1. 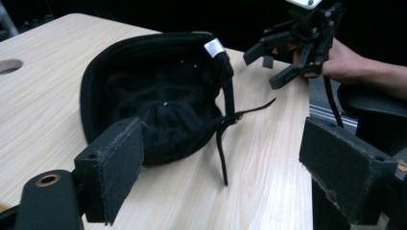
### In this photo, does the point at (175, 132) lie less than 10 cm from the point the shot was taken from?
No.

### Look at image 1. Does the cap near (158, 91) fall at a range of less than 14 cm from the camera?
No.

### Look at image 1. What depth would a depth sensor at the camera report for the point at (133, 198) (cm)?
22.2

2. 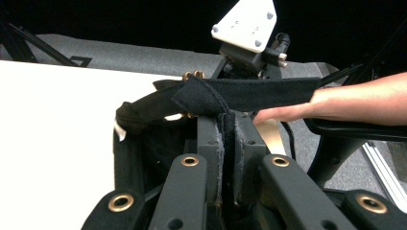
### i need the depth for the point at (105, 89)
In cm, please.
36.6

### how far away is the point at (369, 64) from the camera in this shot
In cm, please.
125.2

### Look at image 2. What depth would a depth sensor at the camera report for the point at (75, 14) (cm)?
128.3

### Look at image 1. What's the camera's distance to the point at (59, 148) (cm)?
25.6

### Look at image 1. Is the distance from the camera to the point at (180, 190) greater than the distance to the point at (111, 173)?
Yes.

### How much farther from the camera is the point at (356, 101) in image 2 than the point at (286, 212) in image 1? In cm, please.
8.3

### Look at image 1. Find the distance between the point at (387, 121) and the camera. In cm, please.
34.6

